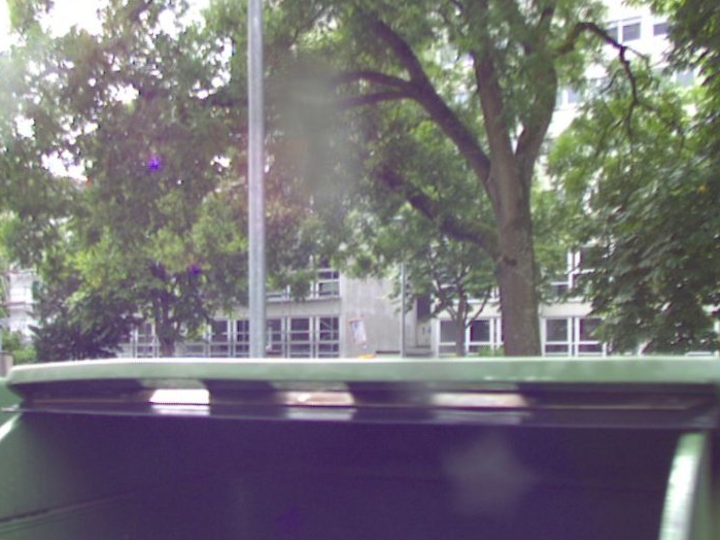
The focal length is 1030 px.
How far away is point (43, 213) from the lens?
44.7ft

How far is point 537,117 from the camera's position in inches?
515

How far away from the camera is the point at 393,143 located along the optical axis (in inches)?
571

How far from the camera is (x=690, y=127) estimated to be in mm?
18164

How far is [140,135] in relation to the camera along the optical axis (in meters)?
9.96

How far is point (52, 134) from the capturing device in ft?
30.7

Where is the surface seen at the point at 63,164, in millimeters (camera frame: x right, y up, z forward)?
(-3512, 1213, 11921)

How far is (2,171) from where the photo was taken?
11.0 m

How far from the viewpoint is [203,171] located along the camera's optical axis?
1415 centimetres

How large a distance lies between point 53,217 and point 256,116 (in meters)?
8.73

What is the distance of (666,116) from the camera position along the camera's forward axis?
781 inches

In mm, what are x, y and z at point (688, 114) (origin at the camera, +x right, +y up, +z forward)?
(5736, 2622, 19578)

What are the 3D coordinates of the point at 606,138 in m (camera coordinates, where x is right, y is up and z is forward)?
(4.25, 2.21, 19.22)
